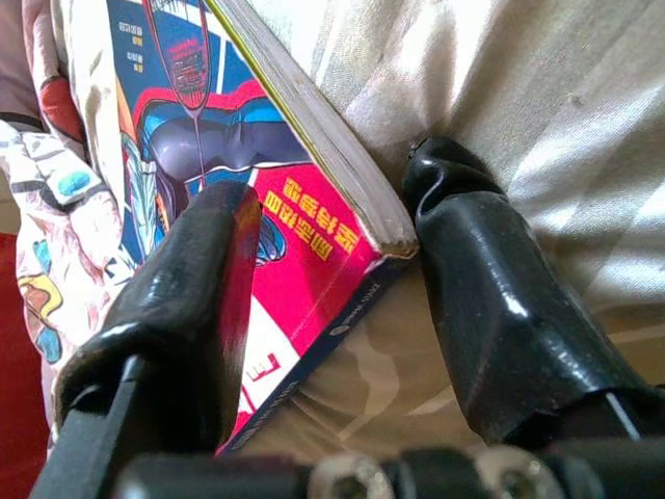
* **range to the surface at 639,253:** 7 cm
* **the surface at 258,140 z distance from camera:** 11 cm
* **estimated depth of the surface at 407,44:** 9 cm
